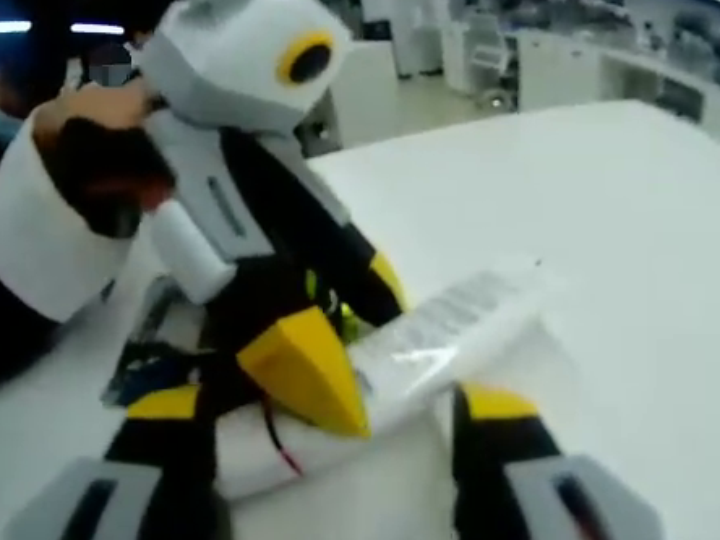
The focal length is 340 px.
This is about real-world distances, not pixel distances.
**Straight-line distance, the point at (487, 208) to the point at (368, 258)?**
Roughly 148 millimetres in a straight line.

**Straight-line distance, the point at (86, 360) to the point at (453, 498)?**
Roughly 247 millimetres in a straight line.

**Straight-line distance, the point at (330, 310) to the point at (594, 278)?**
Roughly 173 millimetres in a straight line.

